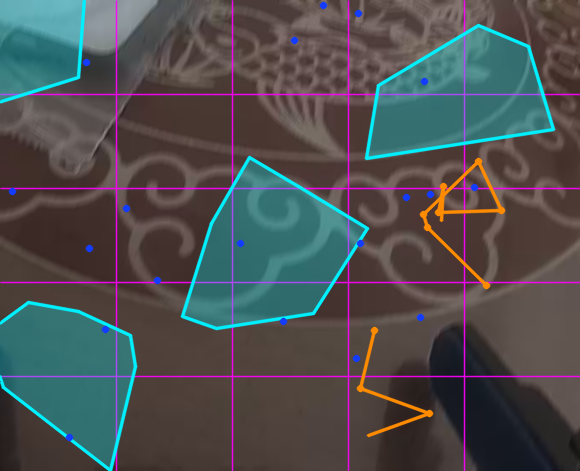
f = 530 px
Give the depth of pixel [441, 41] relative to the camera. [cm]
19.5 cm

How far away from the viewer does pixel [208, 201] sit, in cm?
14.0 cm

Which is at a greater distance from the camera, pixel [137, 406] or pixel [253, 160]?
pixel [253, 160]

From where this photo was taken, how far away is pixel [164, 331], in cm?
12.0 cm

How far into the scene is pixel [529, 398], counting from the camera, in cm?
8.6 cm

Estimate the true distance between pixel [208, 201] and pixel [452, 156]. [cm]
8.0 cm

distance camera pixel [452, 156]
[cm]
16.3 cm

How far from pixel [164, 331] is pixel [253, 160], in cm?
5.6 cm

